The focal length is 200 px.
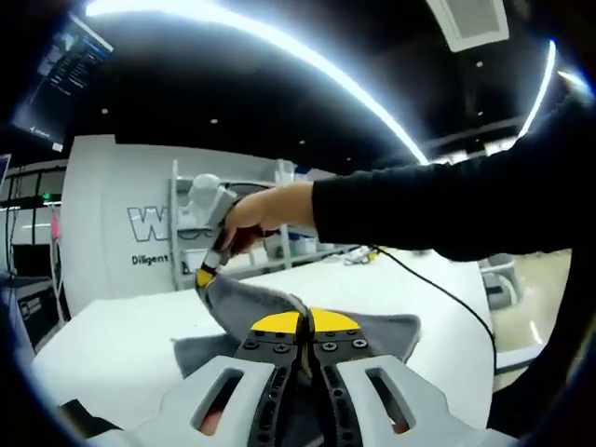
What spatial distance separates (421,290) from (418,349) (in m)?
0.27

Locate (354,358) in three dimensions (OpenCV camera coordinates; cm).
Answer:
(2.0, 5.3, 6.1)

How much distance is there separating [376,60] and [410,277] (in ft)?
7.24

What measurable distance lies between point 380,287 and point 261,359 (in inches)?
21.14

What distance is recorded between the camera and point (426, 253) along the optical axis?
0.87 metres

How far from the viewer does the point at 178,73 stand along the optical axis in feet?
4.07

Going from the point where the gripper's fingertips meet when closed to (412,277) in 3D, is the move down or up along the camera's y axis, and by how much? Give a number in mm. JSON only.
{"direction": "down", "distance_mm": 130}

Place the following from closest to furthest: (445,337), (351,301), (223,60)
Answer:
1. (445,337)
2. (351,301)
3. (223,60)

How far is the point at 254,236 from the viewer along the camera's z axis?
12.29 inches

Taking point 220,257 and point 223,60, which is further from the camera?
point 223,60

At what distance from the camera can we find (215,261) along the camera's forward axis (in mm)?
304

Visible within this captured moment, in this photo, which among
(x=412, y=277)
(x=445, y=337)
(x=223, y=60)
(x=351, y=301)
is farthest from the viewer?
(x=223, y=60)

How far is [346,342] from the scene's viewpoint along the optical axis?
0.07m

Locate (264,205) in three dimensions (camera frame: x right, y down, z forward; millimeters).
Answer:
(-53, -23, 272)

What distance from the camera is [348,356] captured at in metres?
0.06

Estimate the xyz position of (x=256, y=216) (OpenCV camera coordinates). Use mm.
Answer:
(-64, -7, 274)

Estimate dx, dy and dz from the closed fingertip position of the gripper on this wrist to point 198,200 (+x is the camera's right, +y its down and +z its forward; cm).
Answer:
(-15.1, -8.2, 14.2)

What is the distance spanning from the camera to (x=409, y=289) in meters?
0.46

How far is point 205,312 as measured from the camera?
0.41 meters

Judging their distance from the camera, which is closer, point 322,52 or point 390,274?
point 390,274

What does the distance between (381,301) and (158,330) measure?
505 millimetres

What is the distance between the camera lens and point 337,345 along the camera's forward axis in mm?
70

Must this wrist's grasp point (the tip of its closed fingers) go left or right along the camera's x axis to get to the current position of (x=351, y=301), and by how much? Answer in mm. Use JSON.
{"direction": "right", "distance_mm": 126}

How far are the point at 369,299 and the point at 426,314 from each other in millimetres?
165

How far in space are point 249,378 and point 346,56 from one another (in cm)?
230.4

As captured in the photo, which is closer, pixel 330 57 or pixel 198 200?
pixel 198 200

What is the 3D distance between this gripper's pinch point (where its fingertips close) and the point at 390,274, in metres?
0.62
